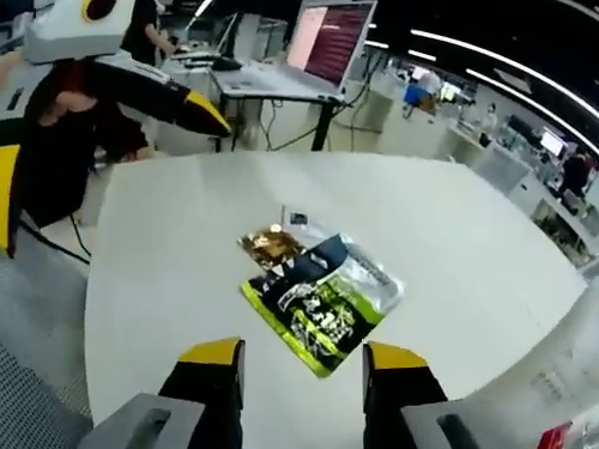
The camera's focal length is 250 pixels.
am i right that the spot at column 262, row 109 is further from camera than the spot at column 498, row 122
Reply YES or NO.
NO.
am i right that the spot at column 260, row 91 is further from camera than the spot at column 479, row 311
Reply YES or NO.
YES.
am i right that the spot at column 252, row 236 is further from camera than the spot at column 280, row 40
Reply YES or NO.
NO.
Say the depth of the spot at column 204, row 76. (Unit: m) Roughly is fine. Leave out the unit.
1.4
